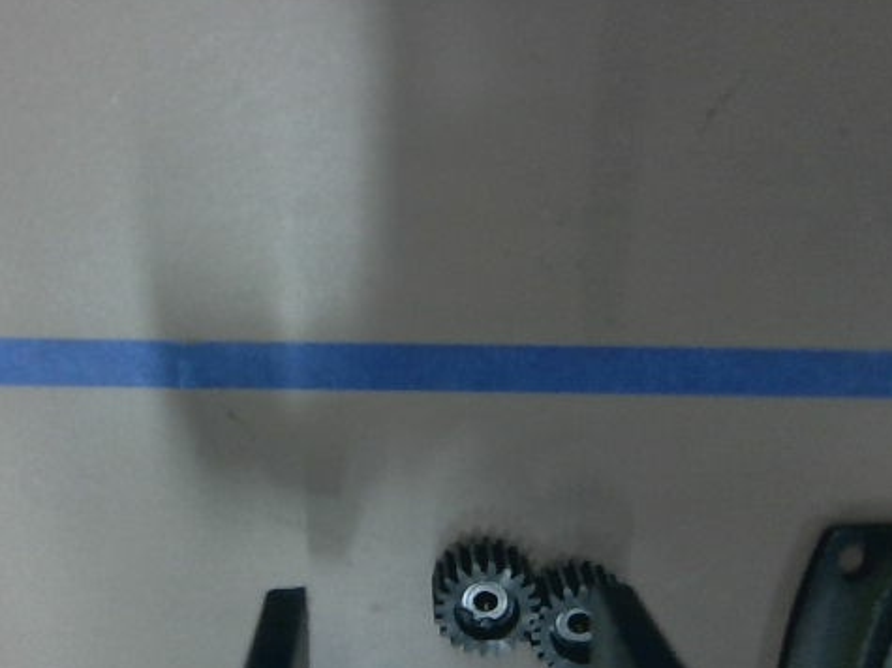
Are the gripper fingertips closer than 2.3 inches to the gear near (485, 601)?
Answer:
yes
